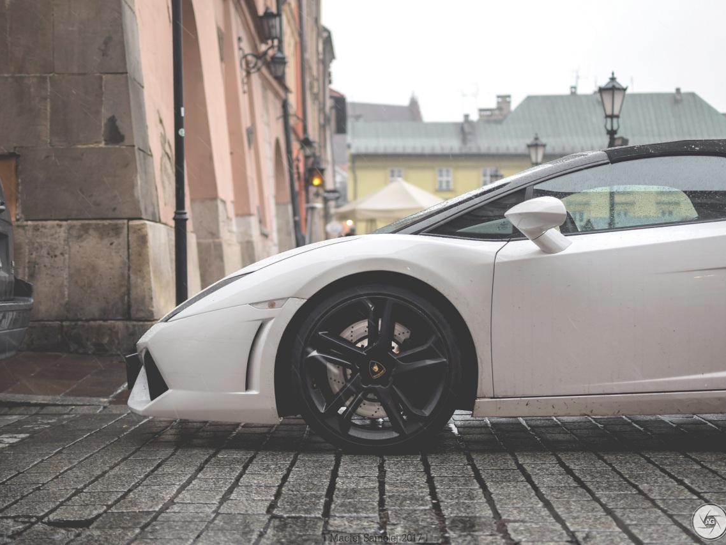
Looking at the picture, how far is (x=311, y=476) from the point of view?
337 cm

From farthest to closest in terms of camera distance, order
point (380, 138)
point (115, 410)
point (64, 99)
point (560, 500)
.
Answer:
point (380, 138)
point (64, 99)
point (115, 410)
point (560, 500)

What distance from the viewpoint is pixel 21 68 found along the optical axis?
7558 millimetres

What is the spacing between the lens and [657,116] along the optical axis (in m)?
66.4

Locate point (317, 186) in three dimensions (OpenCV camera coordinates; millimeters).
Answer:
(-969, -1831, 18612)

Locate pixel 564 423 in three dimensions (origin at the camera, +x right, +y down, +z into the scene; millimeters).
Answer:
(1051, 787, 4522)

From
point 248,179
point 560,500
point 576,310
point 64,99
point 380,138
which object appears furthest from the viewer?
point 380,138

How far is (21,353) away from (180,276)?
4.68 ft

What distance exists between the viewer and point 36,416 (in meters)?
5.10

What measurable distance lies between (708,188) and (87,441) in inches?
124

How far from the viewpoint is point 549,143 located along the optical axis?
67394 mm

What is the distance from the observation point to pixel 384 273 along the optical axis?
12.2 ft

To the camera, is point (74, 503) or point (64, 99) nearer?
point (74, 503)

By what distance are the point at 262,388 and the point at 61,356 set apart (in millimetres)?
3921

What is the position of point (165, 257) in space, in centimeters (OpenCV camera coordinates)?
(-180, -13, 796)

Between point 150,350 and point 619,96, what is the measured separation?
38.2 feet

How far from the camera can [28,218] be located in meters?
7.45

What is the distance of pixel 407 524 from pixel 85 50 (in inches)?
242

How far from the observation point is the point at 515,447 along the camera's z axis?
3.89 m

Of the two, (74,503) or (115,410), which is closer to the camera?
(74,503)

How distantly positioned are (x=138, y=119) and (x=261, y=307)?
4590 millimetres

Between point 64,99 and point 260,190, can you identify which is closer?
point 64,99

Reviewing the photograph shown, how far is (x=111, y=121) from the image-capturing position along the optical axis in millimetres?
7576
